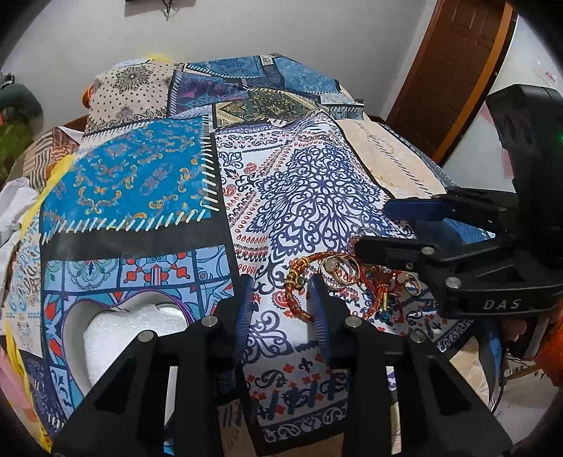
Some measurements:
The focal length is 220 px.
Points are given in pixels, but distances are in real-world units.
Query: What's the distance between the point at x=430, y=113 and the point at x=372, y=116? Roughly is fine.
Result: 0.70 m
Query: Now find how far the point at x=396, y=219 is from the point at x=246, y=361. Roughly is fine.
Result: 0.16 m
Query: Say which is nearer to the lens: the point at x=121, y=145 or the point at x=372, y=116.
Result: The point at x=121, y=145
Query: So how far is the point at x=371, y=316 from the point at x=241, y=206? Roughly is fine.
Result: 0.14 m
